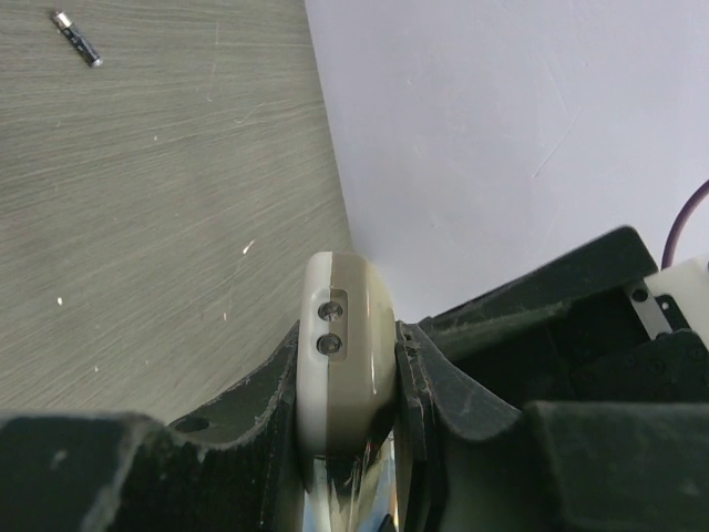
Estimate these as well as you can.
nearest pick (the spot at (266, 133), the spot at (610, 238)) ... The spot at (610, 238).
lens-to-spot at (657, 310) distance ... 8 inches.
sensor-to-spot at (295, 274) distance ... 26 inches.
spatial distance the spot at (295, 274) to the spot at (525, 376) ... 19 inches.
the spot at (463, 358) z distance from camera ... 8 inches.
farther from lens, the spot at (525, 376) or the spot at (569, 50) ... The spot at (569, 50).
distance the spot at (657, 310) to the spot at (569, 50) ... 23 inches.
